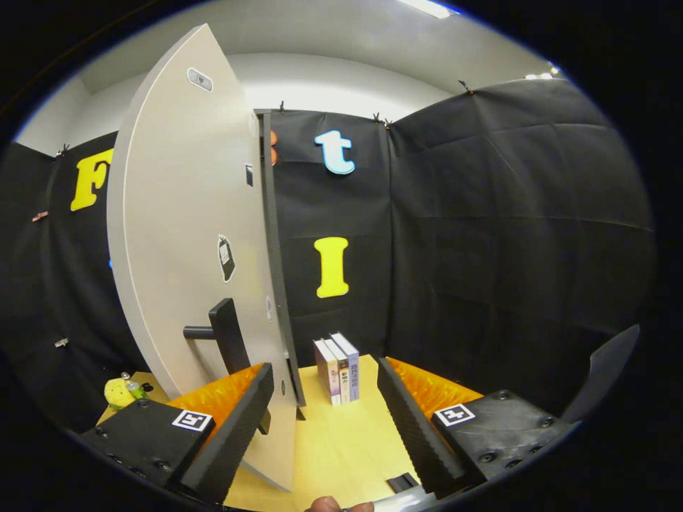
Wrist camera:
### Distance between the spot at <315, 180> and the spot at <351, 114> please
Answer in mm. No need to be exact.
It comes to 572 mm.

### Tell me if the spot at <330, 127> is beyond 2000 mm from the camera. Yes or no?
no

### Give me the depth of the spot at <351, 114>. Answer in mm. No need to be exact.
Approximately 1140 mm.

